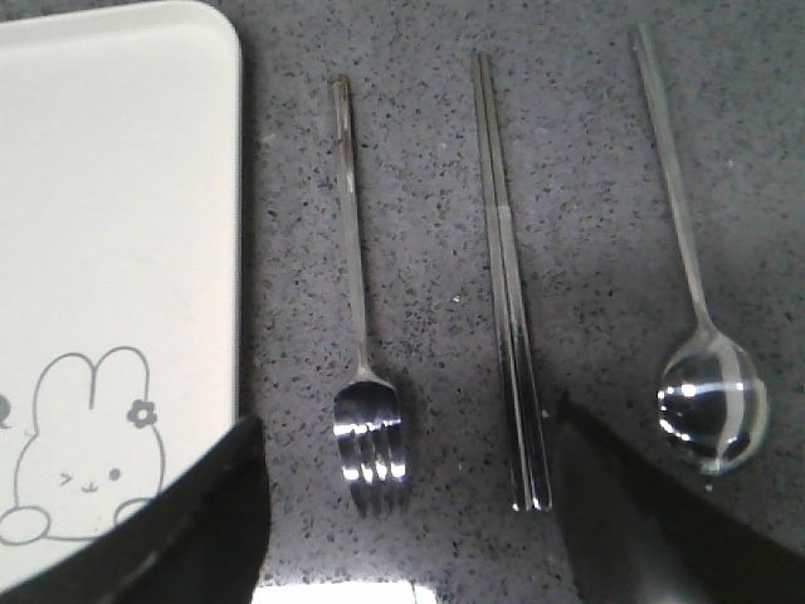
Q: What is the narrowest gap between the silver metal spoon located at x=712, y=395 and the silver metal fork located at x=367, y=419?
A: roughly 9.2 cm
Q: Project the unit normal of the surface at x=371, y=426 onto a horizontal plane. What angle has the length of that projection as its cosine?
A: roughly 82 degrees
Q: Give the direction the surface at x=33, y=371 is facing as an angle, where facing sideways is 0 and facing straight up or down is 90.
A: roughly 90 degrees
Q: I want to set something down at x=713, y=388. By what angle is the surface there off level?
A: roughly 2 degrees
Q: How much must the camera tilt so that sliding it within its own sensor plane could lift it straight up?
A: roughly 74 degrees
